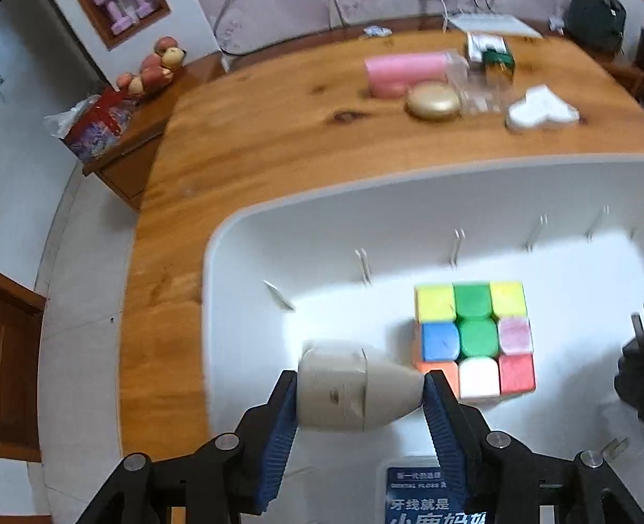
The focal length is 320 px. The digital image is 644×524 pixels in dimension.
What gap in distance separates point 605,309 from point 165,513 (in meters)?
0.261

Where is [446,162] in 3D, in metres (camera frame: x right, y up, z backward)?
(0.100, 0.085, -0.245)

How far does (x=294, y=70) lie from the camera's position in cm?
37.2

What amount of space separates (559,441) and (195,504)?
0.196m

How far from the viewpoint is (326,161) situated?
0.893 feet

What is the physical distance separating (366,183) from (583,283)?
0.170 m

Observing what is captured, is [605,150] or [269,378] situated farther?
[605,150]

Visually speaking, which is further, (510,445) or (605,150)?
(605,150)

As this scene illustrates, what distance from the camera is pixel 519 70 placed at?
296mm

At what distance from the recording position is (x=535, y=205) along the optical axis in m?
0.155

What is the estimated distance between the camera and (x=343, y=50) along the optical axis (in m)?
0.377

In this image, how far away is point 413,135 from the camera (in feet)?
0.876

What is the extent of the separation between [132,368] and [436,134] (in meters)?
0.329

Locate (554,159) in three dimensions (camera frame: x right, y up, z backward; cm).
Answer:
(11.4, 5.6, -12.7)

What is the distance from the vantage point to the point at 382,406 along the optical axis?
9.2 cm

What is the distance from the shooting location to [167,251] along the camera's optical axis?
0.885 ft

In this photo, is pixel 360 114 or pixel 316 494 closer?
pixel 316 494

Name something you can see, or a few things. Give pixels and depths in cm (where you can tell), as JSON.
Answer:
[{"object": "wooden table", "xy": [274, 117], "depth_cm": 32.4}, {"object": "gold compact", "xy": [434, 100], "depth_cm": 26.0}, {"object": "clear box", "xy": [481, 91]}, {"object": "white bin", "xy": [232, 239], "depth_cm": 14.9}, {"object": "pink roll", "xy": [403, 72], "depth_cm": 27.2}, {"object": "blue dental floss box", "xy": [424, 512], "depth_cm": 11.2}]
